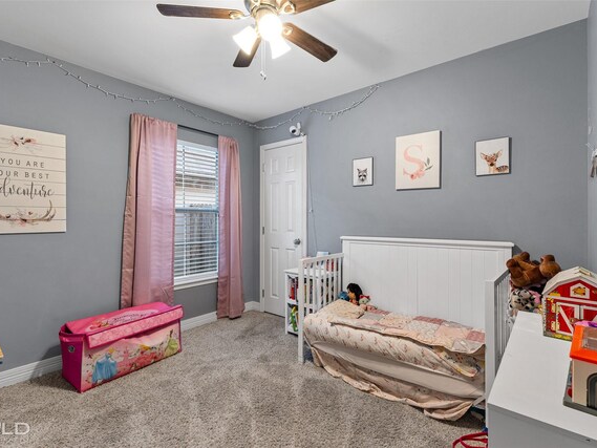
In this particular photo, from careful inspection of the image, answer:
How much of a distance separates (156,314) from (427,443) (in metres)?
2.07

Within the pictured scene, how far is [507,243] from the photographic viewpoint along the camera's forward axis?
223cm

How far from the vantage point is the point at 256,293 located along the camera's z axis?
395 centimetres

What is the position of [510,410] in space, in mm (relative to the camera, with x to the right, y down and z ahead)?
(466, 411, 682)

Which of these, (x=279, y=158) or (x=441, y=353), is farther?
(x=279, y=158)

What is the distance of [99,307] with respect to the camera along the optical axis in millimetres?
2603

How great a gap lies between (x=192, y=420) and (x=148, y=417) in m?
0.27

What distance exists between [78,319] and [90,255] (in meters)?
0.52

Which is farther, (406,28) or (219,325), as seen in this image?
(219,325)

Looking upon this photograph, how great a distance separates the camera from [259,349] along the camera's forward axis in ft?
8.97

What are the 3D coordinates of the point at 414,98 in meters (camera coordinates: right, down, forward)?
(1.01, -1.09, 2.67)

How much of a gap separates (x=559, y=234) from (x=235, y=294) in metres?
3.03

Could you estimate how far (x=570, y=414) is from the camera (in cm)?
66

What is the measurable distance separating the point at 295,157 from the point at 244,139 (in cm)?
79

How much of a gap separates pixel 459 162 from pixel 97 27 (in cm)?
277

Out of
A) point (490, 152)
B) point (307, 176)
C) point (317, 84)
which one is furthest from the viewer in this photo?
point (307, 176)

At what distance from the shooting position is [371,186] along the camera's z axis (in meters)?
2.95

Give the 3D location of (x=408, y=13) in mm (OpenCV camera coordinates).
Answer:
(677, -1300, 1896)

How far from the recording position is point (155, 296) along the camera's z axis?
292 cm

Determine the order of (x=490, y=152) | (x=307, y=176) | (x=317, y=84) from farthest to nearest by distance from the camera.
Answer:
(x=307, y=176) > (x=317, y=84) > (x=490, y=152)

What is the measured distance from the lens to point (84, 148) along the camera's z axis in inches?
98.7

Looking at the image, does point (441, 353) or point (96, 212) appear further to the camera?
point (96, 212)

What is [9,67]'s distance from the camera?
215 cm
